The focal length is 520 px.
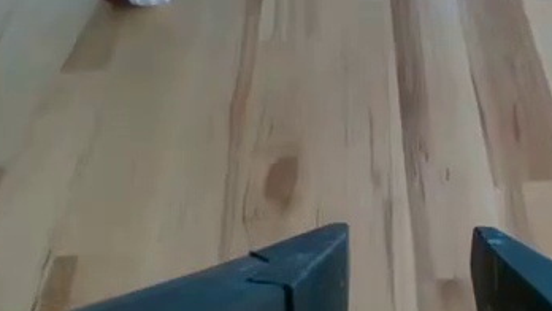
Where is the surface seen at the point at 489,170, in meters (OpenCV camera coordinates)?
(0.112, 0.008, 0.255)

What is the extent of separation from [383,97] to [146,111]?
0.459 feet

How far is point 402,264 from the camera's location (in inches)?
9.31

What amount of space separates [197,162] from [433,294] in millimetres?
145

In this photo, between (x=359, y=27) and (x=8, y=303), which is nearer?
(x=8, y=303)

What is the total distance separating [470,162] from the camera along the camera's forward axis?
260 millimetres

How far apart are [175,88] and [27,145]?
88 millimetres

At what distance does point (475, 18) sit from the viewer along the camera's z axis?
0.320 metres

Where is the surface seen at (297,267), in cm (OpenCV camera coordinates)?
(0.4, 1.7, 7.9)

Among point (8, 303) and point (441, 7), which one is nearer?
point (8, 303)

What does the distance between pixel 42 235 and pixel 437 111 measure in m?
0.218

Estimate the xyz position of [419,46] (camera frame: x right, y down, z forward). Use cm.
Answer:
(9.1, -6.9, 31.4)

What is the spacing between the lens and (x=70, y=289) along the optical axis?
264mm

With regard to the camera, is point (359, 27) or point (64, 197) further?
point (359, 27)

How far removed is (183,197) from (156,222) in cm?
1.8

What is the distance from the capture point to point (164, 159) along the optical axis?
0.981 ft

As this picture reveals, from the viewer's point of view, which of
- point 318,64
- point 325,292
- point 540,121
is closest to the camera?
point 325,292

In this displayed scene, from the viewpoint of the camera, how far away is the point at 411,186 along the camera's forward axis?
10.21 inches

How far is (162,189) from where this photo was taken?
0.944 feet

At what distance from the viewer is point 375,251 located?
0.797 ft

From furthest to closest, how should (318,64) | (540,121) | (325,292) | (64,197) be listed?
(318,64) → (64,197) → (540,121) → (325,292)

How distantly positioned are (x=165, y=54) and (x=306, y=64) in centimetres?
9.3

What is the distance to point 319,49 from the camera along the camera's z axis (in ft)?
1.074
